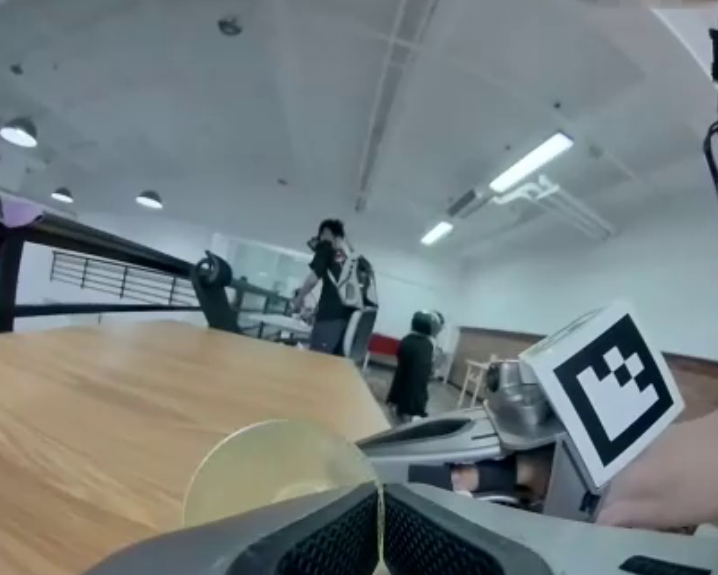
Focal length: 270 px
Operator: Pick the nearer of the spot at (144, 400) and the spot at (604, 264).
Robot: The spot at (144, 400) is the nearer one.
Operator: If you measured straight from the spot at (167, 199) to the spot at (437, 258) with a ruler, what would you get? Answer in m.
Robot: My estimate is 6.12 m.
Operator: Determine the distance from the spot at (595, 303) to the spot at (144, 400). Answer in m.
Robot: I'd say 4.24 m.
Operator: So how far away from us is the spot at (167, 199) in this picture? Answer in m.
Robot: Its depth is about 5.28 m.
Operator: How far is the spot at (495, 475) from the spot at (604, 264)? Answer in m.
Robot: It's about 4.23 m.
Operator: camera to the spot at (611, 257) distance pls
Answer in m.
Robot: 2.80 m from the camera.
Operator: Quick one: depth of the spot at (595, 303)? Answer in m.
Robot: Estimated at 2.87 m.
